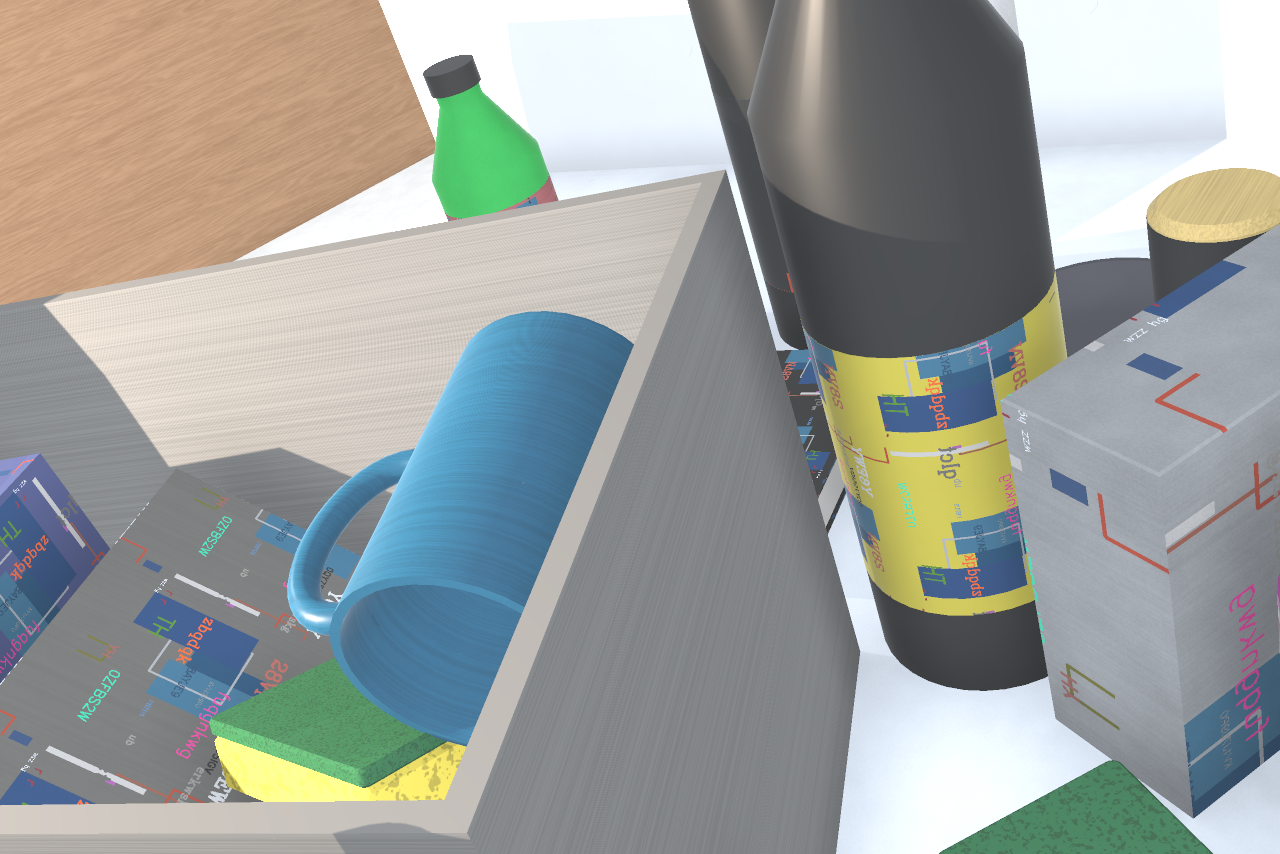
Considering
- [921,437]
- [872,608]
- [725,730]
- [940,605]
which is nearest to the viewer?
[725,730]

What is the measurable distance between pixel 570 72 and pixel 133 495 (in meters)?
0.583

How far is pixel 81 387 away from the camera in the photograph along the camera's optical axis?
0.535 m

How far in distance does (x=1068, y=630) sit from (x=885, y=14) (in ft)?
0.693

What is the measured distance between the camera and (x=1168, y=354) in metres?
0.394

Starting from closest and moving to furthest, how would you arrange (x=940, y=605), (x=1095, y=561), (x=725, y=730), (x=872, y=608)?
(x=725, y=730) → (x=1095, y=561) → (x=940, y=605) → (x=872, y=608)

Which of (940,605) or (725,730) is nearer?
(725,730)

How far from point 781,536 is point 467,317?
0.455 feet

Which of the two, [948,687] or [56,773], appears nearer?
[56,773]

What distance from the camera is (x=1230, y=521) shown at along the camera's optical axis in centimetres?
37.6

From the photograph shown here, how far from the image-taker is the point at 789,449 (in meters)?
0.459

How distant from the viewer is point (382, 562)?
0.339m

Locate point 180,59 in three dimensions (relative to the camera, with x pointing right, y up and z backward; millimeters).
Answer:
(-1110, 888, -3124)

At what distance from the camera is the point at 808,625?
0.457 m

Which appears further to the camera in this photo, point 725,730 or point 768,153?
point 768,153

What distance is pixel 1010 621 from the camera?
478 millimetres

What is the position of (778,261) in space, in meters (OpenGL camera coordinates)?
(0.076, 0.091, -0.714)

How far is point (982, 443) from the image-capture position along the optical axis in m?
0.435

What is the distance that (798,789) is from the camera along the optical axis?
420 millimetres

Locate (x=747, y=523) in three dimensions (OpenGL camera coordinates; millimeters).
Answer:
(33, -30, -398)

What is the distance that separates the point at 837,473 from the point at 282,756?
1.035 ft

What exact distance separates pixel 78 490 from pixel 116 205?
2.813 meters

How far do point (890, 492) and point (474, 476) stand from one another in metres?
0.170
